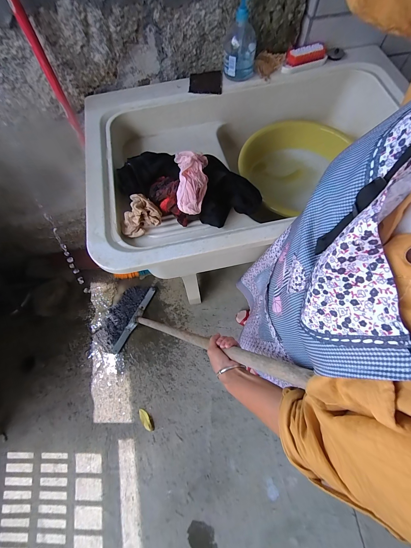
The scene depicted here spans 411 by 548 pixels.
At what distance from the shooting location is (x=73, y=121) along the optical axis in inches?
25.28

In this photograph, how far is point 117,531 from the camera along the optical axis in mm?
929

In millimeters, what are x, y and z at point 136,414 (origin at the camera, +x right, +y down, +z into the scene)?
(-323, 656, 1059)

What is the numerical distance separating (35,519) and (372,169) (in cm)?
160.1

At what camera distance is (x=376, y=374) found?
14.0 centimetres

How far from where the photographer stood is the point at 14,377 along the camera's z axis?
1.140 metres

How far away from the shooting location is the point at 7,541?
3.074ft

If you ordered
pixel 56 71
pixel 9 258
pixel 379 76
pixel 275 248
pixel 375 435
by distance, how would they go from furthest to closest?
pixel 9 258 > pixel 379 76 > pixel 56 71 > pixel 275 248 > pixel 375 435

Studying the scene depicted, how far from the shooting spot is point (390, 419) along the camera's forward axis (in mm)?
128

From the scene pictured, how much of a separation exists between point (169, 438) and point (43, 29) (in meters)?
1.403

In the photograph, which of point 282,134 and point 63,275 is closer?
point 282,134

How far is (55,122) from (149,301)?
840mm

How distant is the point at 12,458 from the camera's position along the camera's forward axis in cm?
103.3

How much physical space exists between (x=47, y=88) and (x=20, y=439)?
55.80 inches

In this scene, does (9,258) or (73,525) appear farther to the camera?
(9,258)

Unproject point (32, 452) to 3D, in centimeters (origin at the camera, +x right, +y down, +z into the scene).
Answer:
(-79.1, 81.7, 104.1)

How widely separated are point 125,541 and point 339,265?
1391 millimetres

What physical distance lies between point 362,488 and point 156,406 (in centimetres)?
103.6

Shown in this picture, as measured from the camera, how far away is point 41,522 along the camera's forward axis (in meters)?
0.952

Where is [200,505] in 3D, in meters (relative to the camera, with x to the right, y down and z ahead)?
(-0.021, 0.956, 0.936)

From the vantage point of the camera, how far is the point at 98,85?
0.656 m

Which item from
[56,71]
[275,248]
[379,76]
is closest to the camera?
[275,248]

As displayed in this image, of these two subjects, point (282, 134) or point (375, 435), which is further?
point (282, 134)
